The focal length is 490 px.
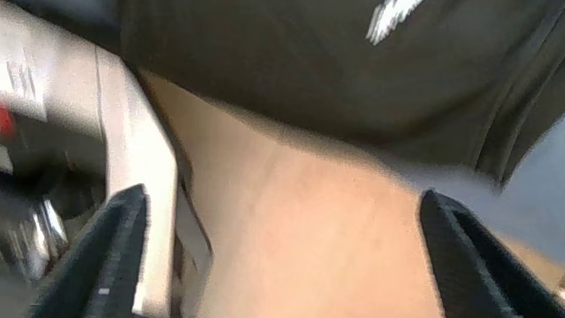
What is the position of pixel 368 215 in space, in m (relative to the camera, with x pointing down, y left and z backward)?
(0.102, -0.151, -0.881)

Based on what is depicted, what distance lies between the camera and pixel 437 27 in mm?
280

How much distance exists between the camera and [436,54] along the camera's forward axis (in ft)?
0.95

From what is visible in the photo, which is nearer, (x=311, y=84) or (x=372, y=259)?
(x=311, y=84)

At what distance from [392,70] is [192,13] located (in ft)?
0.41

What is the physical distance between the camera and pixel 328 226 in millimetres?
868

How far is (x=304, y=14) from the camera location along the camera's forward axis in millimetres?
290

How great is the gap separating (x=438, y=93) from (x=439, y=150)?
4.6 cm

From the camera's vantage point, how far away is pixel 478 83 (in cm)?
29.6

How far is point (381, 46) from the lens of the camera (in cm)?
29.2

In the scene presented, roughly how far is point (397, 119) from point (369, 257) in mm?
592

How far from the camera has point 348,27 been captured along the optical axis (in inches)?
11.38

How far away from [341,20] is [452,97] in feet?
0.27

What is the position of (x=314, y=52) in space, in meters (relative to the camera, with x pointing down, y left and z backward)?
(-0.063, -0.018, -0.303)

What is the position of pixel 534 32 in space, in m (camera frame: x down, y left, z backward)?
(-0.066, -0.132, -0.275)

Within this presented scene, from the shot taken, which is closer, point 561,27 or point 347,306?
point 561,27

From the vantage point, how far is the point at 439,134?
32.7cm

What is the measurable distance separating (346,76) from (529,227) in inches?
8.14

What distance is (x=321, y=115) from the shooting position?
333 mm

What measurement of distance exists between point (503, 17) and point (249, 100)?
0.16 meters

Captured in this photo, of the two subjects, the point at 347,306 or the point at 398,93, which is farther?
the point at 347,306
